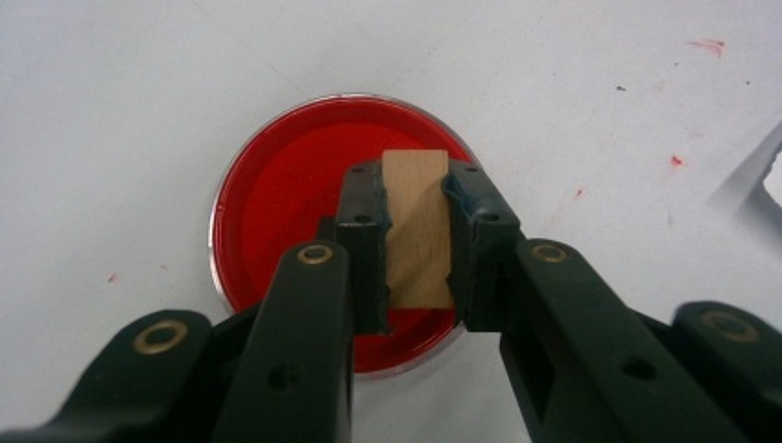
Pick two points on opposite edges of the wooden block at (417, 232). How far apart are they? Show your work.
True size ≈ 3.9 cm
Edge pixels: (414, 149), (420, 308)
Size in the image = sqrt((420 - 414)^2 + (308 - 149)^2) = 159 px
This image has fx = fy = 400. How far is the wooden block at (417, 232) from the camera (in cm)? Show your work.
Depth = focal length * true size / size in the image = 400 * 3.9 / 159 = 9.8 cm
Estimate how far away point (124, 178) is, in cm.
12.6
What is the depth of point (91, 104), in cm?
13.0
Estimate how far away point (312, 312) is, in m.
0.062
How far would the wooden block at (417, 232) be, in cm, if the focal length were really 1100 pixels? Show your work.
Depth = focal length * true size / size in the image = 1100 * 3.9 / 159 = 27.0 cm
